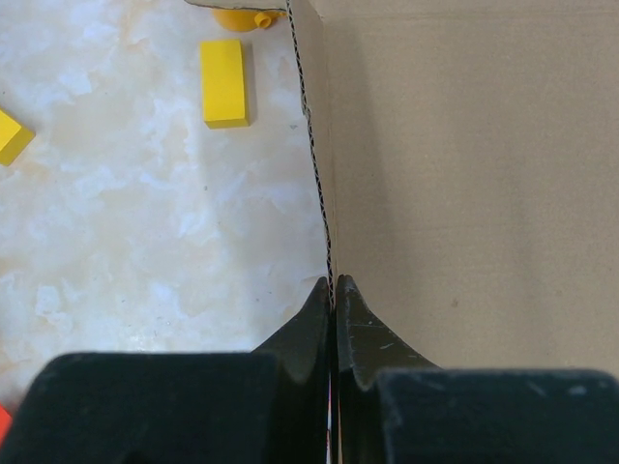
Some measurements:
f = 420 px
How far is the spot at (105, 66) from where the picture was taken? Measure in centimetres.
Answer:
26.3 cm from the camera.
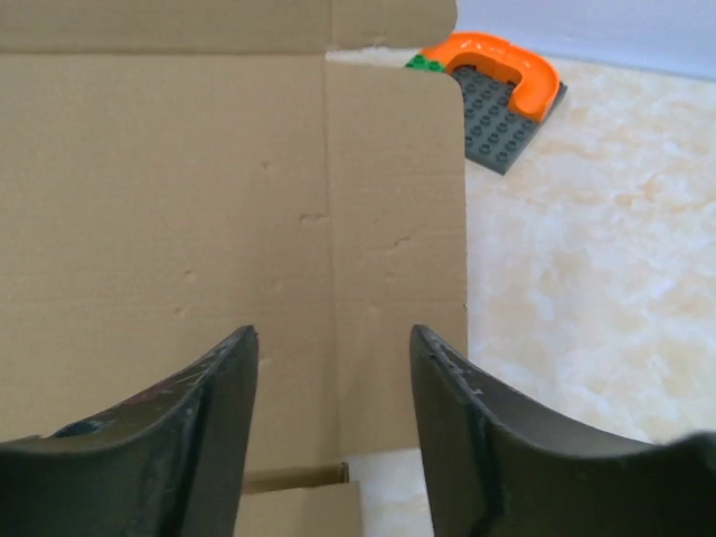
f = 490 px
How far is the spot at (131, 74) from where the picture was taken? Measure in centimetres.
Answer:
19.7 cm from the camera.
